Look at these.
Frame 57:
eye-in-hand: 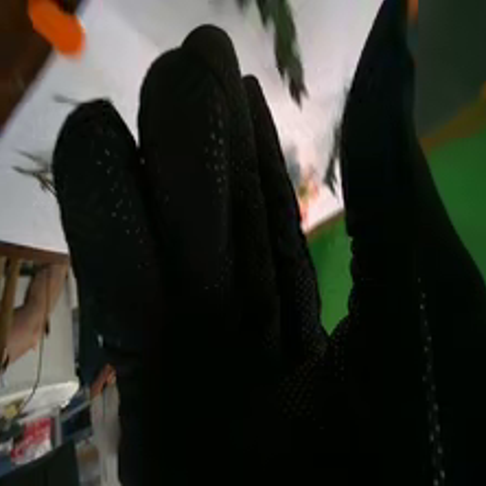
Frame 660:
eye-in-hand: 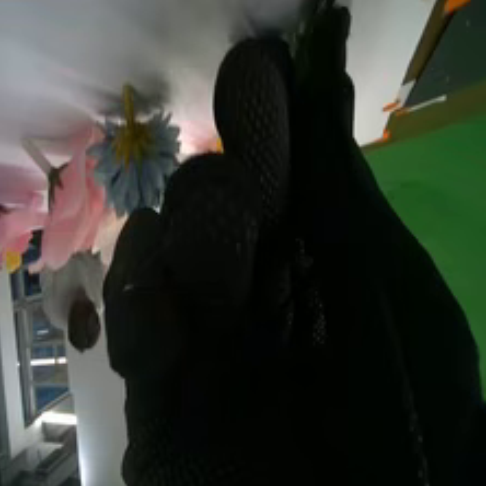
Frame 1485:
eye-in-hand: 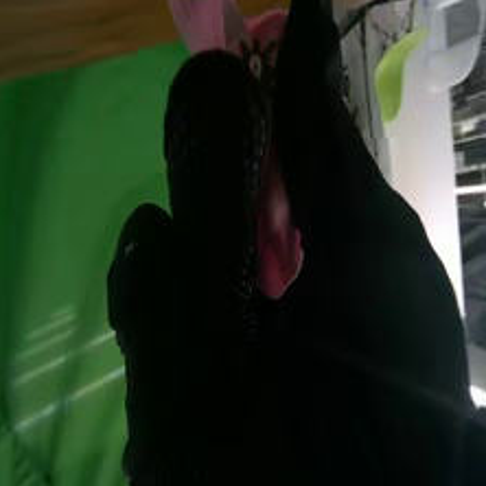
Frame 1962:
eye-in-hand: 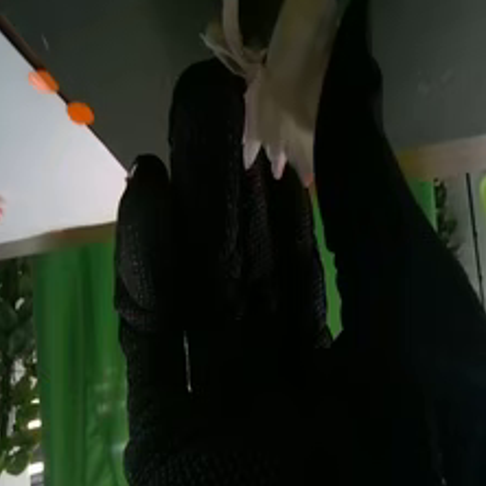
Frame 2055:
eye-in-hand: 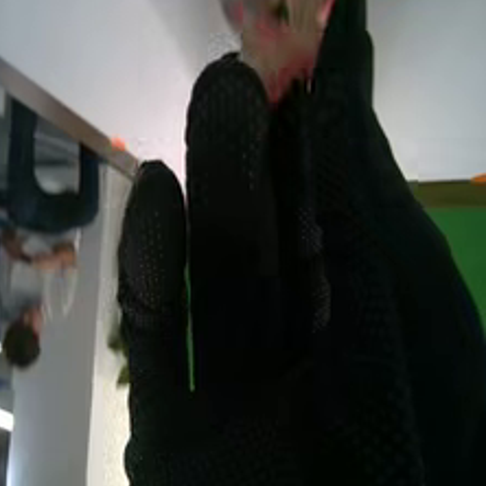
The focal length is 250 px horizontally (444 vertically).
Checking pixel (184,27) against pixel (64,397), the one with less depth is pixel (184,27).
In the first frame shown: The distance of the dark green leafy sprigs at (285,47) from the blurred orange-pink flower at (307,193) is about 0.197 meters.
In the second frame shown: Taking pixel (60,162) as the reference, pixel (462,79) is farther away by 0.039 meters.
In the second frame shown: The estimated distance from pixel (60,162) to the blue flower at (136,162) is 0.063 meters.
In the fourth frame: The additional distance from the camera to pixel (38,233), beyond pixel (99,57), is 0.181 meters.
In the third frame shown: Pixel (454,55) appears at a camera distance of 1.901 meters.
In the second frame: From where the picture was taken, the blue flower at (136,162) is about 0.101 meters away.
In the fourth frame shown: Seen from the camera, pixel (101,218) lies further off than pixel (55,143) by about 0.128 meters.
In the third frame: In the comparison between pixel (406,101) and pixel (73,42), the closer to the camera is pixel (73,42).
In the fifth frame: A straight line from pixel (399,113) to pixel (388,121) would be 0.008 meters long.
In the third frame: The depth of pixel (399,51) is 2.257 meters.
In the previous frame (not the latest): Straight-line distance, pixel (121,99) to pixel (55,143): 0.062 meters.
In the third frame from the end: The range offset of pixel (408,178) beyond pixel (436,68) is 0.610 meters.
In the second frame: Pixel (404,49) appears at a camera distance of 0.118 meters.
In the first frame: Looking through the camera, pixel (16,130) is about 0.145 meters away.
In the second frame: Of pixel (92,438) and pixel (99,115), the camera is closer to pixel (99,115).
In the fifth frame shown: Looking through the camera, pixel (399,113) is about 0.148 meters away.
